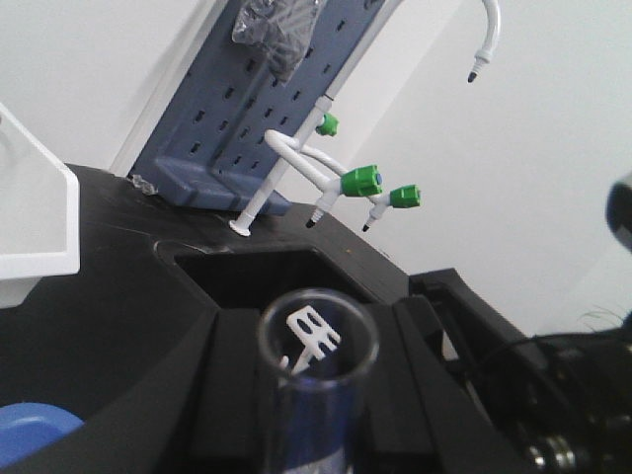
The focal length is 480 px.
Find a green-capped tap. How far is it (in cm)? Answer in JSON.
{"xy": [362, 182], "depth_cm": 65.1}
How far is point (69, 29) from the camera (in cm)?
57.6
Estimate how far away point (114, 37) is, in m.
0.63
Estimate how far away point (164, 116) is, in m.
0.76
